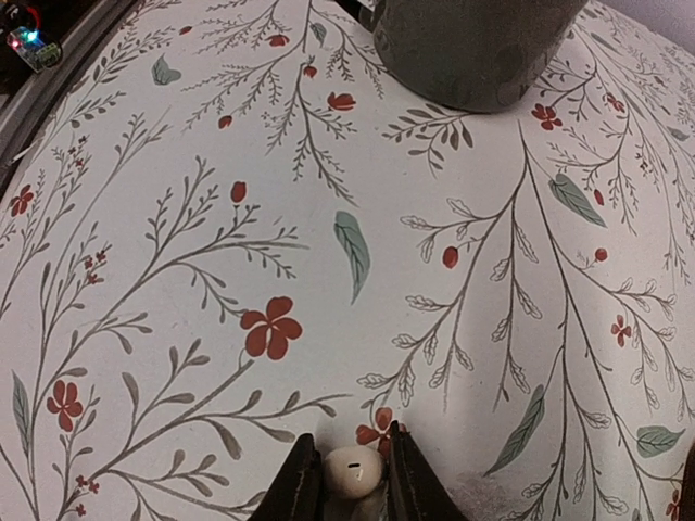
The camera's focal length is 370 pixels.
Of the two, pixel <492, 316> and pixel <456, 107>, which is closest to the camera? pixel <492, 316>
i need the depth for pixel <424, 102>
Give it in centimetres. A rough figure will do. about 15 cm
Compare the depth of pixel <86, 53> and pixel <479, 232>; which is closer to the camera? pixel <479, 232>
What's the camera depth reading for pixel <311, 505> in centimetres? A rough figure will do. about 8 cm
the camera and pixel <125, 38> less than 40 cm apart? (yes/no) yes
How distant is pixel <456, 107> from pixel <311, 505> in centimetres? A rough figure will do. about 16 cm
